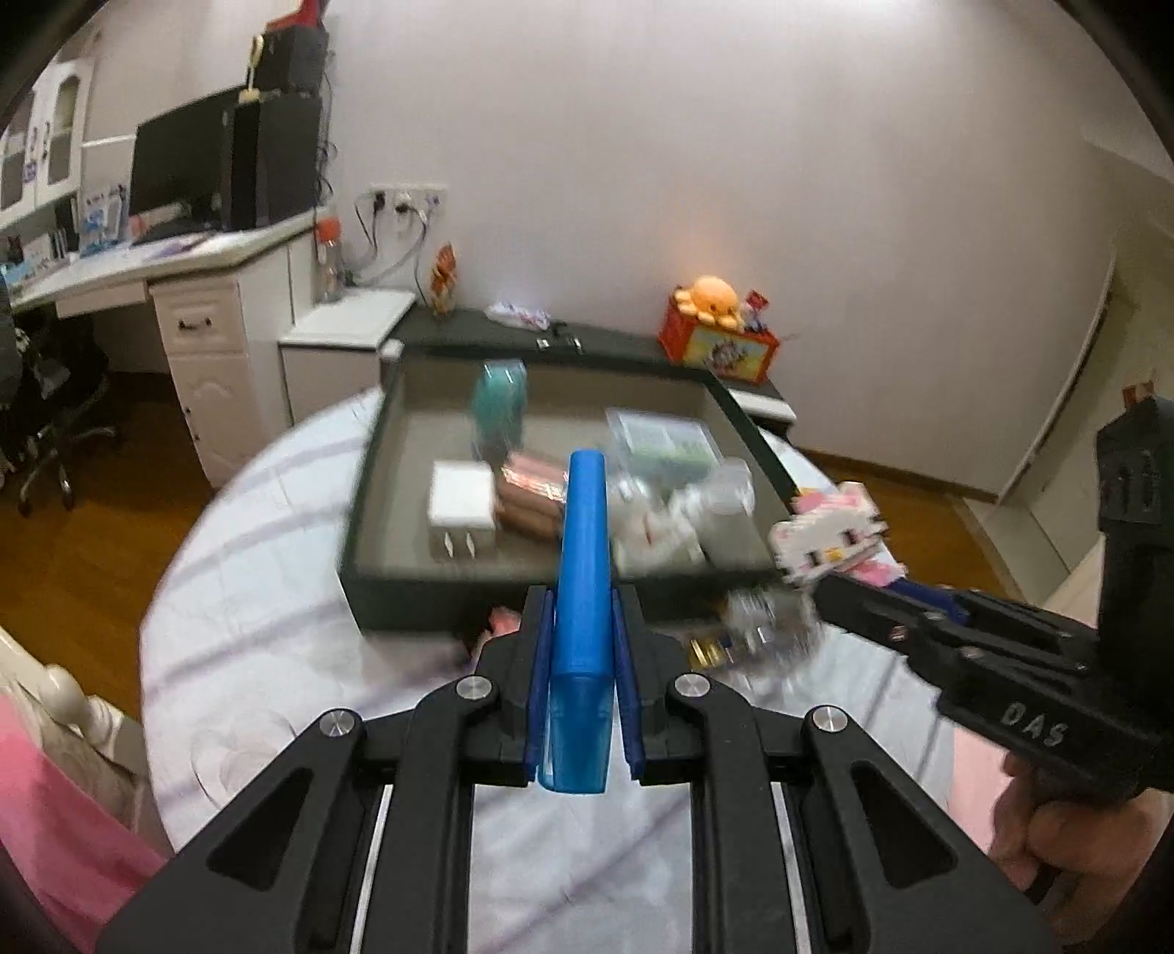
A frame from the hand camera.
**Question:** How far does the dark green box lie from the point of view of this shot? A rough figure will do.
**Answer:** 0.18 metres

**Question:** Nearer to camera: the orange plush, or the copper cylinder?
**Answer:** the copper cylinder

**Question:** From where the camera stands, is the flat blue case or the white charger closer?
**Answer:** the flat blue case

